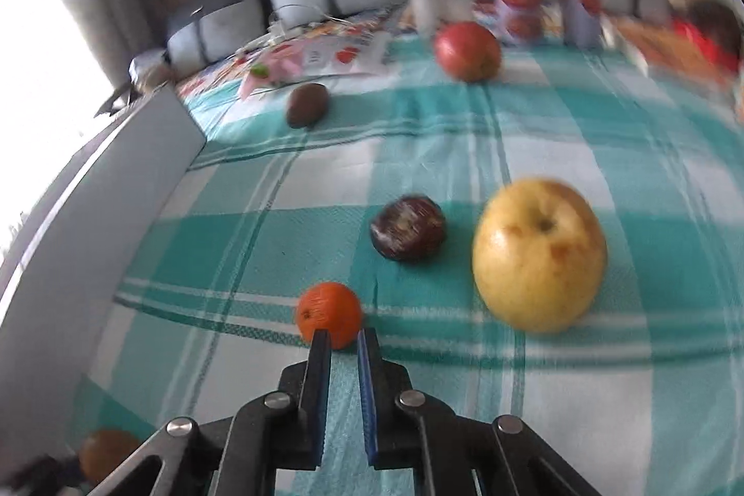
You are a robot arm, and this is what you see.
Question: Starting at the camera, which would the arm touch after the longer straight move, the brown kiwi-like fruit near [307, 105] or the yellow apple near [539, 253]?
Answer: the brown kiwi-like fruit

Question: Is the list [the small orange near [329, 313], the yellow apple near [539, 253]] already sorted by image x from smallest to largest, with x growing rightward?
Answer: yes

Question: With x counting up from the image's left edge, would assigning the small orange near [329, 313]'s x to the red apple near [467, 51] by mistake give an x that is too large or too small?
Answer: too small

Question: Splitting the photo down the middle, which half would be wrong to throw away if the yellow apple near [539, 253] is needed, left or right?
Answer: right

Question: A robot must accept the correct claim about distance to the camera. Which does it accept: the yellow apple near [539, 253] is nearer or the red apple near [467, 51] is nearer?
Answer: the yellow apple is nearer

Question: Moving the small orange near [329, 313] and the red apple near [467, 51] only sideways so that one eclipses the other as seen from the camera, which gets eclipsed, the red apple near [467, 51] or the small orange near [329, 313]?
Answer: the red apple

